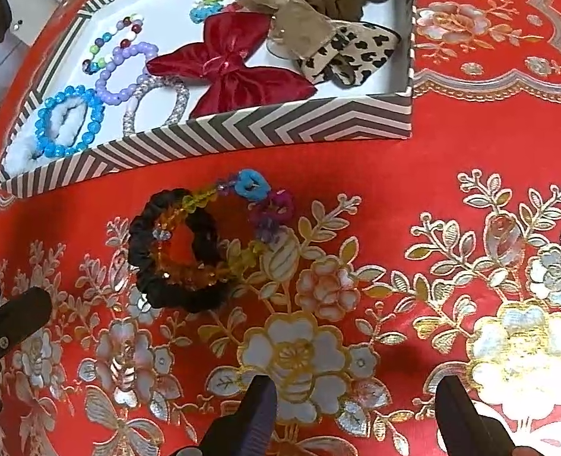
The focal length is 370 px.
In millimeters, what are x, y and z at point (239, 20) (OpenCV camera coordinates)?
(-33, -137, 213)

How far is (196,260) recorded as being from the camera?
0.602 feet

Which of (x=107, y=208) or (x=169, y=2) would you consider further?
(x=169, y=2)

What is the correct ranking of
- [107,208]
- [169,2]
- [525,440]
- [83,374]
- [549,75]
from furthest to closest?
[169,2] > [107,208] > [83,374] > [549,75] > [525,440]

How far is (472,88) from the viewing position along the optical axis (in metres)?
0.166

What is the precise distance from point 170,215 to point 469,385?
167 millimetres

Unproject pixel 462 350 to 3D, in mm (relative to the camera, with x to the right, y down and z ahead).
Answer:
(74, 49, 131)

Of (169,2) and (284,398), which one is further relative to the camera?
(169,2)

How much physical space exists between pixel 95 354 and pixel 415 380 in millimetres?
183

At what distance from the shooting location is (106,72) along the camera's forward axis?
27.5cm

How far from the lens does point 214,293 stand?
170mm

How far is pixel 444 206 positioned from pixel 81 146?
25.2 centimetres

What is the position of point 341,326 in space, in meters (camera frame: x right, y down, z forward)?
(0.026, 0.042, 0.151)

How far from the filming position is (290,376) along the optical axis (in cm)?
15.2

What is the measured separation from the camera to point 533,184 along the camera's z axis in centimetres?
14.1

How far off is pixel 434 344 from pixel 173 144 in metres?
0.163

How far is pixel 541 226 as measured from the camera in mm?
134

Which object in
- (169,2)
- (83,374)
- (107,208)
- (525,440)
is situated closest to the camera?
(525,440)

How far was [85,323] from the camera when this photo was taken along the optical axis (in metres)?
0.205

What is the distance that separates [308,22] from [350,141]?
0.230ft

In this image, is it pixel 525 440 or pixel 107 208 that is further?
pixel 107 208

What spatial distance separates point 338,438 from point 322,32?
0.633 ft

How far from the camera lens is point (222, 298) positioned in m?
0.172
